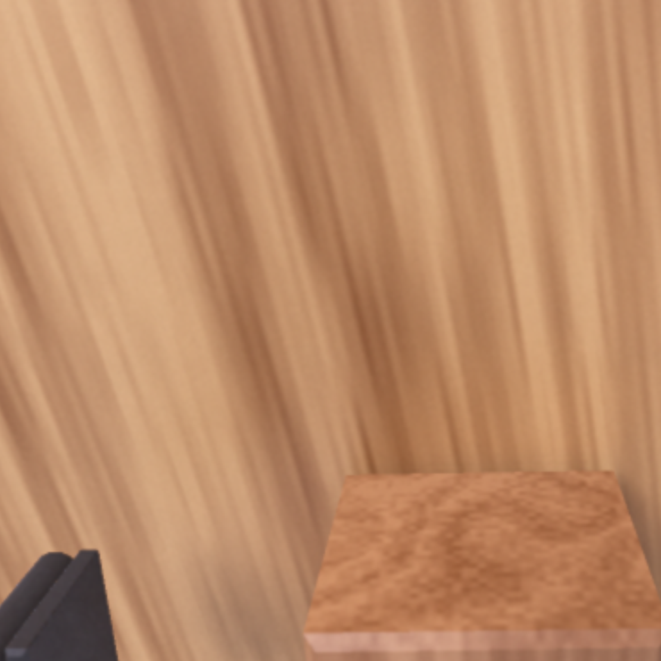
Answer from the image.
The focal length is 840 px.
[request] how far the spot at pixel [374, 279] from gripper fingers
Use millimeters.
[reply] Around 40 mm
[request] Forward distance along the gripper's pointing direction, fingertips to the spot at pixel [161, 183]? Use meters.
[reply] Around 0.019 m
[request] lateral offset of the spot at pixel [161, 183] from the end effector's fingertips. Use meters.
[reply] 0.032 m to the left
